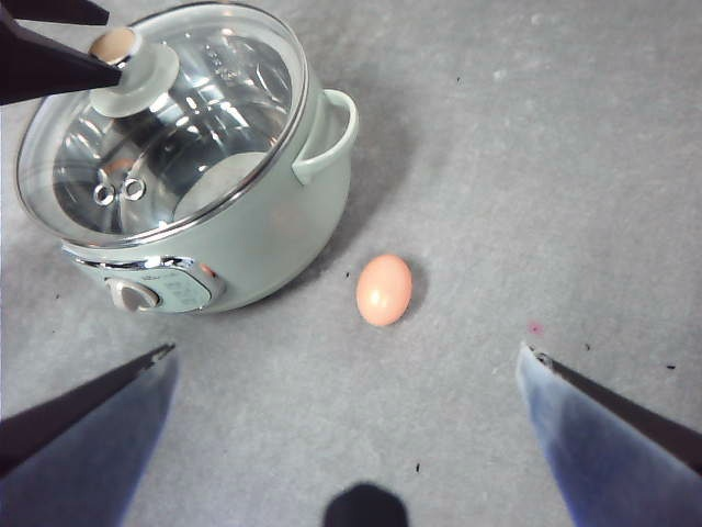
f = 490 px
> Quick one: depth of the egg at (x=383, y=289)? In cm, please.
37.5 centimetres.
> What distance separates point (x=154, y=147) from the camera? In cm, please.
45.7 centimetres.
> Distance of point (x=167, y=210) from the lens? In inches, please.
18.4 inches.
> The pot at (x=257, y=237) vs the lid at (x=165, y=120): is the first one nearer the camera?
Yes.
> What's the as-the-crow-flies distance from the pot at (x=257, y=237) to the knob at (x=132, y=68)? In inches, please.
5.4 inches.
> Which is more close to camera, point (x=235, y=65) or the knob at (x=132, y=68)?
The knob at (x=132, y=68).
